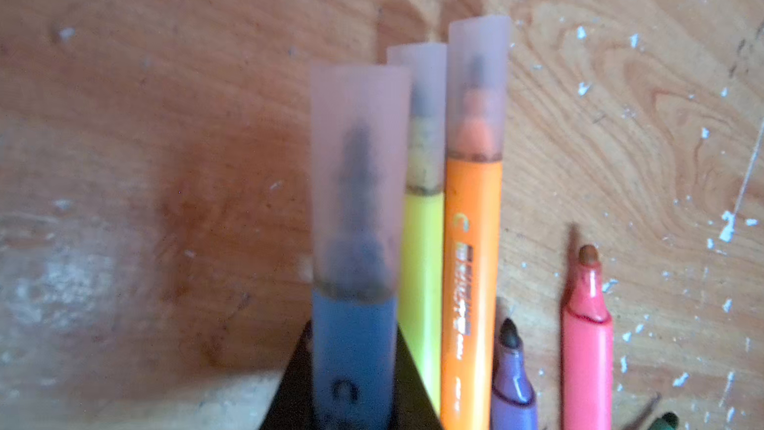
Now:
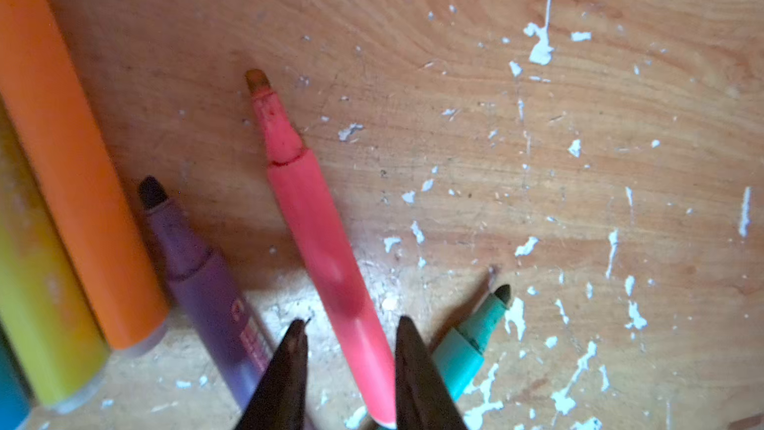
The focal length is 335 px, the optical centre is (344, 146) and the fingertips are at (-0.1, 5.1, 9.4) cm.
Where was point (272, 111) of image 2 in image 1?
[596, 279]
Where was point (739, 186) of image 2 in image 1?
out of view
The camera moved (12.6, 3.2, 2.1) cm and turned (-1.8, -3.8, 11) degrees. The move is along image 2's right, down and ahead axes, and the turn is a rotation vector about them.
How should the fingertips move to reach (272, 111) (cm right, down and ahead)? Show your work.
In image 1: (596, 279)
Lens distortion: small
Without the rotation = (596, 279) rotated by (1.8, 3.8, -11) degrees = (651, 219)
Shift in x = 651 - 272 = 379 px
Pixels from centre = 651 - 344 = 307 px
Depth = (focal length * move right - pixels from centre * move ahead) / shift = (335 * 12.6 - 307 * 2.1) / 379 = (4221 - 644.7) / 379 = 3576.3 / 379 = 9.4 cm
Right of the camera = (x - centre x) * depth / focal length = (272 - 344) * 9.4 / 335 = -2.0 cm
Down from the camera = (y - centre y) * depth / focal length = (111 - 146) * 9.4 / 335 = -1.0 cm
Offset = (right, down, depth) - fingertips = (-2.0, -1.0, 9.4) - (-0.1, 5.1, 9.4) = (-1.9, -6.1, 0.0) cm
Is that point where the fingertips would close? no
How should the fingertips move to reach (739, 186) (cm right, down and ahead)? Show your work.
In image 1: out of view, so can't triangulate
Depth ≈ 18.3 cm
Right of the camera = (x - centre x) * depth / focal length = (739 - 344) * 18.3 / 335 = 21.6 cm
Down from the camera = (y - centre y) * depth / focal length = (186 - 146) * 18.3 / 335 = 2.2 cm
Offset = (right, down, depth) - fingertips = (21.6, 2.2, 18.3) - (-0.1, 5.1, 9.4) = (21.7, -2.9, 8.9) cm
Is that point where the fingertips would close? no
